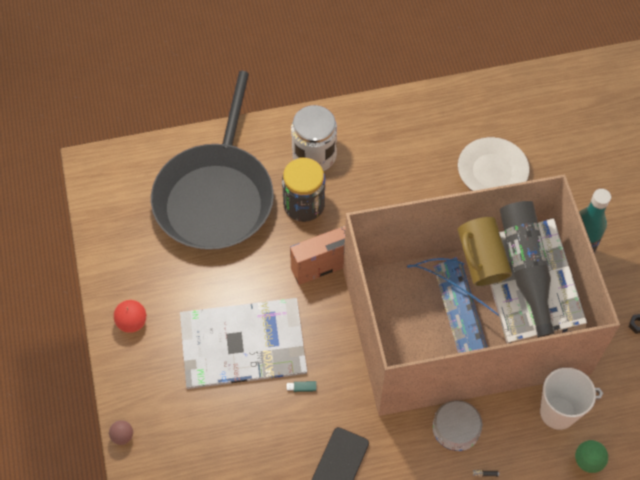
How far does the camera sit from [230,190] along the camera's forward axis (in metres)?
2.211

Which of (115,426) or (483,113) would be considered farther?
(483,113)

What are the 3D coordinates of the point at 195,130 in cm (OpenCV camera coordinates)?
(-25.7, -22.6, 228.5)

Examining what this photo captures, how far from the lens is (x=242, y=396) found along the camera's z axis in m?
2.006

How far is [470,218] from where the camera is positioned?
2039 mm

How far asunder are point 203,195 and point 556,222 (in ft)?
2.265

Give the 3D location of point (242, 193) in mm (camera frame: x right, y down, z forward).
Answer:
(-155, -93, 2207)

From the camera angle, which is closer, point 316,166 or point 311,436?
point 311,436

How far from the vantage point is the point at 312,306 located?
2093 millimetres

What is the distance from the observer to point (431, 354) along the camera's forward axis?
204.3cm

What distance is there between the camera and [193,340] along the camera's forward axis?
2048 millimetres

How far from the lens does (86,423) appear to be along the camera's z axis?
2.959m

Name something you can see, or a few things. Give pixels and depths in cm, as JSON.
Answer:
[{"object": "pan", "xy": [213, 189], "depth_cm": 221.2}, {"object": "can", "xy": [457, 425], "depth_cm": 194.4}]

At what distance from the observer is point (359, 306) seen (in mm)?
1982

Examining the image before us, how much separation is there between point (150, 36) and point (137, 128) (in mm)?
361

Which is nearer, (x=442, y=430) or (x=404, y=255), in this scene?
(x=442, y=430)

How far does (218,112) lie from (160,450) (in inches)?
66.00

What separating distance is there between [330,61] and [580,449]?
1.923m
